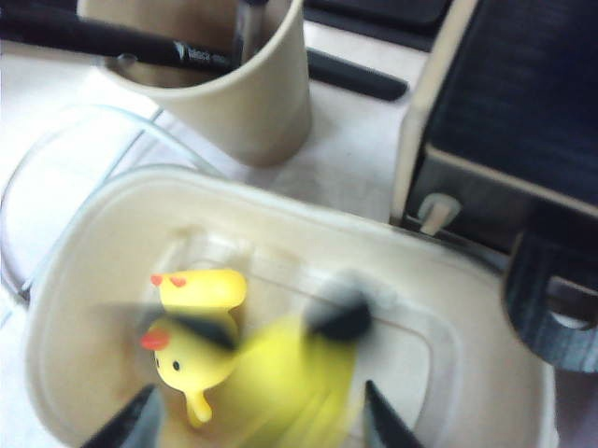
Operator: So how far away from us is the surface at [517, 176] in this picture?
Robot: 8.4 centimetres
Operator: What's the range from the camera to the surface at [418, 328]?
Robot: 18.3 centimetres
Operator: Distance of the surface at [412, 406] from the lens?
Robot: 17.8 centimetres
Operator: How much is the distance from the surface at [418, 328] to the surface at [517, 176]?
Robot: 11.3 centimetres
Operator: What's the z-distance of the surface at [214, 109] from the camera?
Robot: 13.8 centimetres
Operator: Which one is farther, camera-wise: the surface at [585, 345] or the surface at [486, 15]?
Robot: the surface at [585, 345]
Operator: At what distance from the camera does the surface at [76, 167] appear?
Robot: 23.3 centimetres
